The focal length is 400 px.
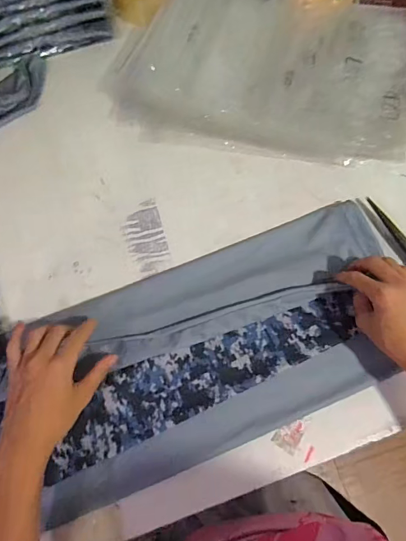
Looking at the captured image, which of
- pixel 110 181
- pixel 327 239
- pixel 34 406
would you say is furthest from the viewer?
pixel 110 181

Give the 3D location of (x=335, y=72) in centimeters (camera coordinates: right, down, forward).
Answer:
(19.6, -29.8, 60.2)

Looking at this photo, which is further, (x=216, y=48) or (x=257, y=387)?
(x=216, y=48)

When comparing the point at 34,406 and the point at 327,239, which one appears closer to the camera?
the point at 34,406

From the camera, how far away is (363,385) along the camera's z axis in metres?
0.472

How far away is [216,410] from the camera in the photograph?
458mm

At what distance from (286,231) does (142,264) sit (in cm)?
20.1

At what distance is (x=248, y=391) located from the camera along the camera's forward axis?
0.468 metres

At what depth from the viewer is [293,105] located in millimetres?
597

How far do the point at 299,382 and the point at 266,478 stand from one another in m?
0.111

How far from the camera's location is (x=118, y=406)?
45.9 cm

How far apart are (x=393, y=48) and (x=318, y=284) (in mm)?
384

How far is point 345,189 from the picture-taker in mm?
587

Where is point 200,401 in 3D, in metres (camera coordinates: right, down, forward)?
(-0.004, 0.152, 0.467)

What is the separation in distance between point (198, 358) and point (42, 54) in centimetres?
58.2

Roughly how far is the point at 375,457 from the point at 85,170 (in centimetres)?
124.5

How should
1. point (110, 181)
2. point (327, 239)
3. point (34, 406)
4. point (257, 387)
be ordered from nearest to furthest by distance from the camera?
point (34, 406)
point (257, 387)
point (327, 239)
point (110, 181)

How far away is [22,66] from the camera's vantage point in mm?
660

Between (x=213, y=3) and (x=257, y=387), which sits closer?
(x=257, y=387)

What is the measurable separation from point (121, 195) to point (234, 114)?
0.686ft

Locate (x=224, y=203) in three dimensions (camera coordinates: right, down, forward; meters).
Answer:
(0.030, -0.096, 0.571)

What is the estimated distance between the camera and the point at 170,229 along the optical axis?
0.557 metres

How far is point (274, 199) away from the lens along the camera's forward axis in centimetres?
57.6
